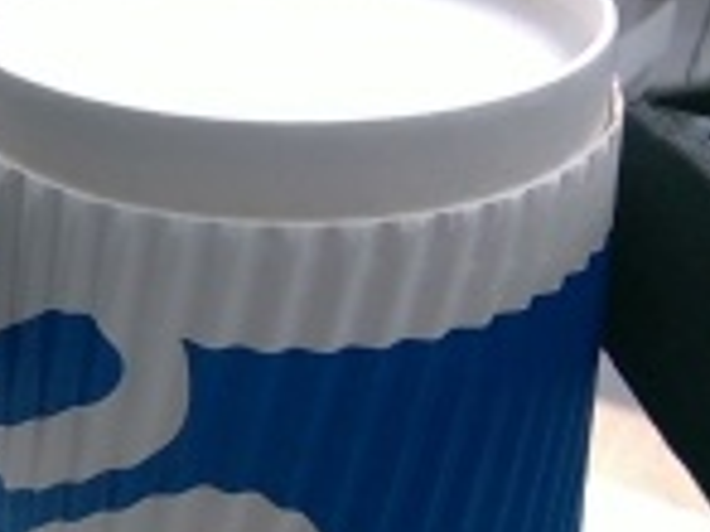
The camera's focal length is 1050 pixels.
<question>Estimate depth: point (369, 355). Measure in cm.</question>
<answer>About 7.4 centimeters.</answer>
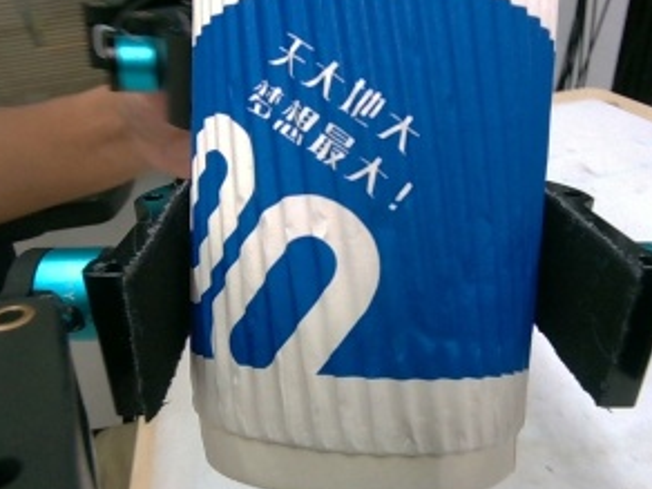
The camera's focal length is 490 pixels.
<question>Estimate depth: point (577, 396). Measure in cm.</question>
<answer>About 24.9 centimeters.</answer>
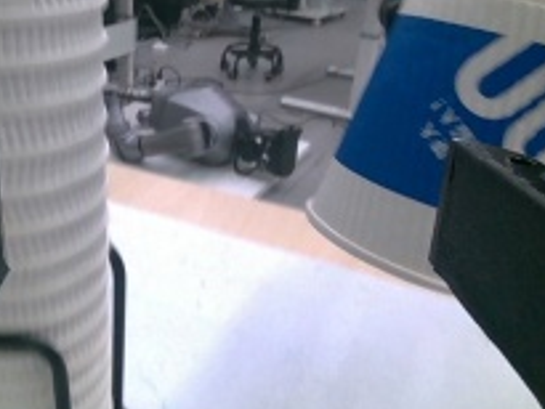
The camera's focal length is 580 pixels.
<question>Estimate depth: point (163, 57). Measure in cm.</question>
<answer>About 332.9 centimeters.</answer>
